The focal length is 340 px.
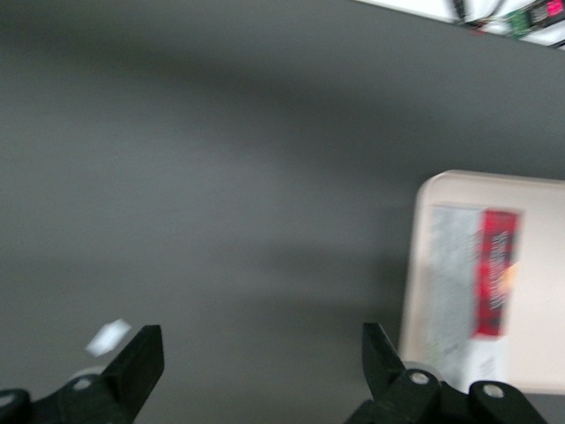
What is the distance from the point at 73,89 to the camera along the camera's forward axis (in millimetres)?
374

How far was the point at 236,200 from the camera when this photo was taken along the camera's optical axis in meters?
0.397

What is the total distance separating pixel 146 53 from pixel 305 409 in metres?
0.458

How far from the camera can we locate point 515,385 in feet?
1.440

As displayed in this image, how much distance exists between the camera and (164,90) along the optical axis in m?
0.383

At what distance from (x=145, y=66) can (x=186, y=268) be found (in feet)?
0.758

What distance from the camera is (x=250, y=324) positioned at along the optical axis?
407 millimetres

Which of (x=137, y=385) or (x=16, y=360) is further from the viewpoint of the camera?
(x=16, y=360)

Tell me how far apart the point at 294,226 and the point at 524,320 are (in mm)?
320

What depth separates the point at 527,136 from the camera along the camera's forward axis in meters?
0.423

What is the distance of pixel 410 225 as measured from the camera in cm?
41.7

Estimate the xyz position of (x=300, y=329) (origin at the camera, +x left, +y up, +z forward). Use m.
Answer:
(-0.019, -0.137, 0.413)

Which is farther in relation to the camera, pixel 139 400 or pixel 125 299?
pixel 125 299

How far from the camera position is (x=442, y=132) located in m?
0.414

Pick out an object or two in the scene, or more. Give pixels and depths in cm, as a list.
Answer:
- small white scrap [108,336]: 39.3 cm
- tray [538,190]: 42.5 cm

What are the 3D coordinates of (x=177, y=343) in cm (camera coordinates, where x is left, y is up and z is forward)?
(12.7, -14.8, 40.0)

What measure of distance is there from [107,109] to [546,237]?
54.9cm

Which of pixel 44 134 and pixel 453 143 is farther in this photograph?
pixel 453 143
